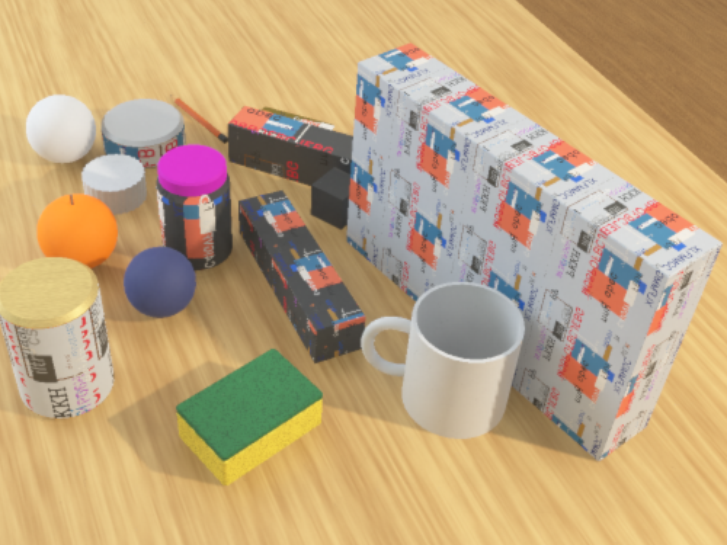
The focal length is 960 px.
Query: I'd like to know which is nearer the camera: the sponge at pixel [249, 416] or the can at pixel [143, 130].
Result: sponge
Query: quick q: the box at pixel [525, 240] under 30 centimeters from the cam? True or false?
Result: False.
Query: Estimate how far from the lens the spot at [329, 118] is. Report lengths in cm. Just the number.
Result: 106.6
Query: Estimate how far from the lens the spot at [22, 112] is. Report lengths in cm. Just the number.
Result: 104.0
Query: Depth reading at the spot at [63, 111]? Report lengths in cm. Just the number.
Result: 93.4
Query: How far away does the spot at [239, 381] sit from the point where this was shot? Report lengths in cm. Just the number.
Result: 73.4
